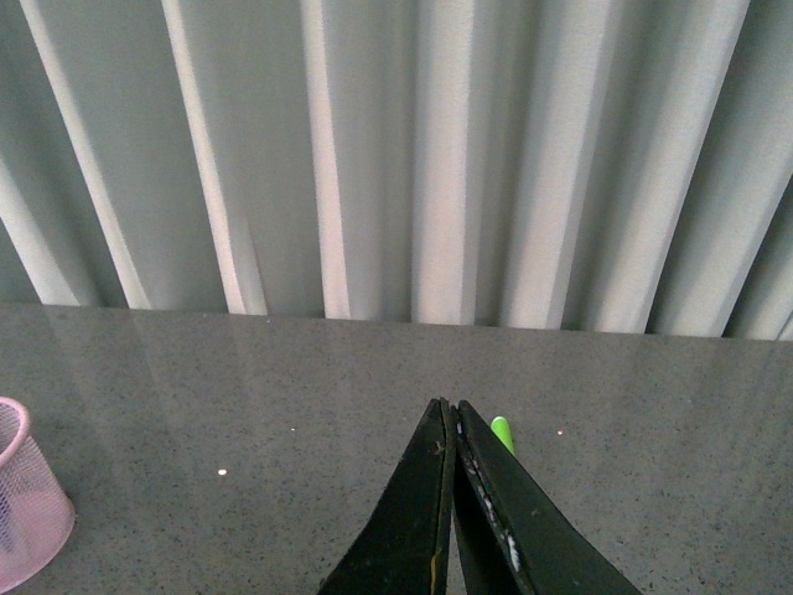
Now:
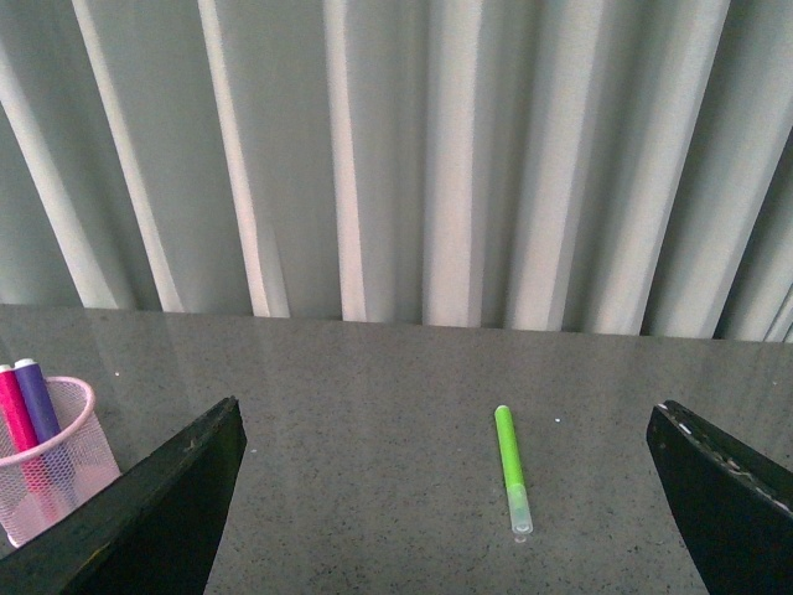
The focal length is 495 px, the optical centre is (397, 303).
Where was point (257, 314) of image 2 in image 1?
[231, 311]
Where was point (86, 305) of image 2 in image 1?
[43, 301]
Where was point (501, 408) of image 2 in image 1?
[498, 420]
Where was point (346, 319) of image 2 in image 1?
[328, 316]
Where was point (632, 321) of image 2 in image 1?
[637, 318]
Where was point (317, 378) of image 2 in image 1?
[296, 385]
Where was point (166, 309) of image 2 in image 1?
[132, 305]
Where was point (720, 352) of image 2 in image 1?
[731, 353]
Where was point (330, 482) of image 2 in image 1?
[307, 509]
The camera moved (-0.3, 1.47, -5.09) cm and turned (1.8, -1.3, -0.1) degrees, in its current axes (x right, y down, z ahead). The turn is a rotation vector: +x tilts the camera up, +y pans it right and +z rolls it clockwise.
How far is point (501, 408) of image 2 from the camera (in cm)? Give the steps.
Same point in image 1: (498, 420)
Lens distortion: small
Corrected for the turn = (498, 420) rotated by (-1.8, 1.3, 0.1) degrees = (510, 437)
Parallax in y = 437 - 408 = 29 px
Pixels from centre = 437 - 303 = 134 px
Depth = (focal length × move down - pixels from centre × move ahead) / parallax = (495 × 1.47 - 134 × (-5.09)) / 29 = (727.65 - (-682.06)) / 29 = 1409.71 / 29 = 48.6 cm
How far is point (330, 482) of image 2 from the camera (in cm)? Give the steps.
Same point in image 1: (307, 509)
Lens distortion: small
Corrected for the turn = (307, 509) rotated by (-1.8, 1.3, 0.1) degrees = (317, 526)
Parallax in y = 526 - 482 = 44 px
Pixels from centre = 526 - 303 = 223 px
Depth = (focal length × move down - pixels from centre × move ahead) / parallax = (495 × 1.47 - 223 × (-5.09)) / 44 = (727.65 - (-1135.07)) / 44 = 1862.72 / 44 = 42.3 cm
